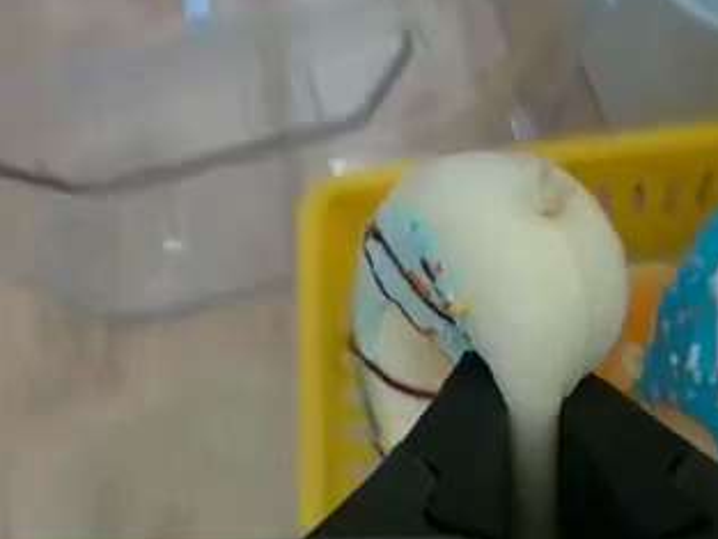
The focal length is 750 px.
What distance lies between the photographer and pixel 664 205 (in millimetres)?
153

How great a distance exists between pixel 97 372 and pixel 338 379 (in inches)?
3.69

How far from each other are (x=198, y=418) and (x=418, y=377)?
102mm

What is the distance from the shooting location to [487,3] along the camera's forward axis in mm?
236

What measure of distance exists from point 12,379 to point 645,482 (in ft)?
0.624

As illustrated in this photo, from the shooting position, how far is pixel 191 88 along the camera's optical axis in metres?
0.243

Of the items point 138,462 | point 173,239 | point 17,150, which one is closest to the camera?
point 138,462

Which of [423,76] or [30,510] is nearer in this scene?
[30,510]

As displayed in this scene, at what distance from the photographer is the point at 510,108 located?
0.717 feet

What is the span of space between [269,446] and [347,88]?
0.362ft

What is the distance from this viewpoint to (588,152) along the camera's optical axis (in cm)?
14.3

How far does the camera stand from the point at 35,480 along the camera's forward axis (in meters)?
0.201

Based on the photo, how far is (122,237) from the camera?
0.226 m

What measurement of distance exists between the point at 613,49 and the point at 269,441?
5.96 inches

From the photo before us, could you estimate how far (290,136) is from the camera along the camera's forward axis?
229 mm

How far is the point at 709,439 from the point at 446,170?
0.192 ft

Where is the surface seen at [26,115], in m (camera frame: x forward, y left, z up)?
(0.251, 0.106, 0.050)

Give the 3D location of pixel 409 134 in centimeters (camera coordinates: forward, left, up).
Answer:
(22.1, -1.5, 4.1)

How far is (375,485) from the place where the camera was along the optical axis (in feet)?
0.226

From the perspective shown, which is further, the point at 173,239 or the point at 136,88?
the point at 136,88

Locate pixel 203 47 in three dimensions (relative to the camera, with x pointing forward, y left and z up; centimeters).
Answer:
(24.9, 5.1, 7.3)

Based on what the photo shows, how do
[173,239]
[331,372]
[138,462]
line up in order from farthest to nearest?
[173,239], [138,462], [331,372]

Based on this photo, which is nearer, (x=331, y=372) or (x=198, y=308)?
(x=331, y=372)
